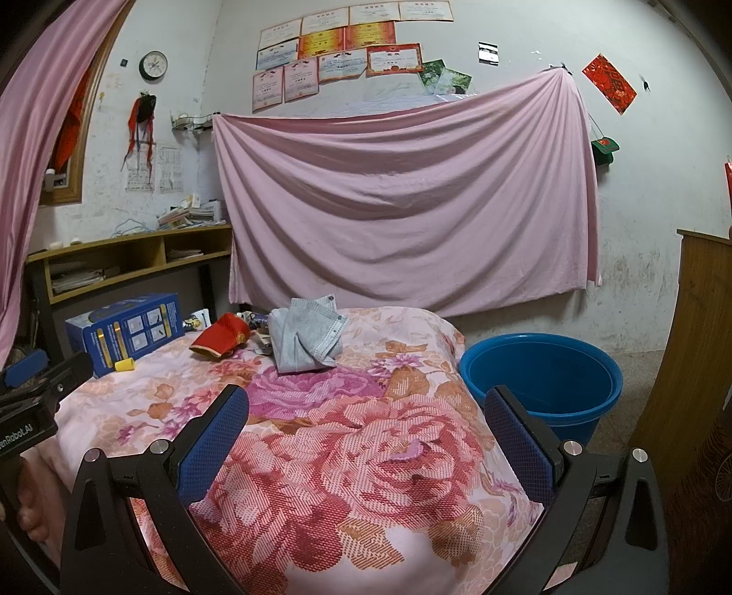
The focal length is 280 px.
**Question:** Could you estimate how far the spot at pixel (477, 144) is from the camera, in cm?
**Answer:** 102.5

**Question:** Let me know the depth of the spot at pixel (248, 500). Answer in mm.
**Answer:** 119

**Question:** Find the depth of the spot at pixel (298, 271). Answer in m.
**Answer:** 1.281

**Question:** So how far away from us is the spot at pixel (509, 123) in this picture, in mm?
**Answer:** 949

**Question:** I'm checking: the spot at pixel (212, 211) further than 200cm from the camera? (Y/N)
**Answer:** N

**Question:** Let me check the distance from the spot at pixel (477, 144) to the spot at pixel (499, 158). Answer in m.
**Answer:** 0.115

